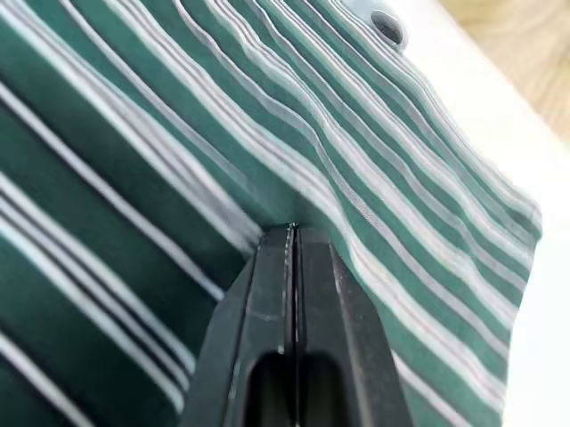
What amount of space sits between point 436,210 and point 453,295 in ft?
0.131

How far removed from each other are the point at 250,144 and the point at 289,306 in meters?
0.061

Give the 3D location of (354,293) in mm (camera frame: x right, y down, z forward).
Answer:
(15, 15, 60)

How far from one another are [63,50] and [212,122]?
4.8 cm

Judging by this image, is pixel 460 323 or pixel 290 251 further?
pixel 460 323

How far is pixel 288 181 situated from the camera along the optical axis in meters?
0.094

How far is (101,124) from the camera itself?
7.9 centimetres

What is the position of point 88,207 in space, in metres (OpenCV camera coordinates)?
(-0.054, -0.005, 0.073)

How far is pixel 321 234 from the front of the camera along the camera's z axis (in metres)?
0.077

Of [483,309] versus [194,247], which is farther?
[483,309]

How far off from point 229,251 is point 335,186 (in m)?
0.049

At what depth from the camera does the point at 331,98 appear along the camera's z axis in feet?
0.420

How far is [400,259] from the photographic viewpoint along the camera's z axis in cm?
11.0

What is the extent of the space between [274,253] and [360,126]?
0.291 ft

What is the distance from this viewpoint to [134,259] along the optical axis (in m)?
0.073

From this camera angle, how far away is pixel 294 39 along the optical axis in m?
0.128

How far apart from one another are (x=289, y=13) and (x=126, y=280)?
14.3cm

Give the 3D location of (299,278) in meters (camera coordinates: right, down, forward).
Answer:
(0.003, 0.012, 0.063)

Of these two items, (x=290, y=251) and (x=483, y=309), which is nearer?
(x=290, y=251)

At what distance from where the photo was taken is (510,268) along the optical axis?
0.136 meters

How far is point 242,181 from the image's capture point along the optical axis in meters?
0.089
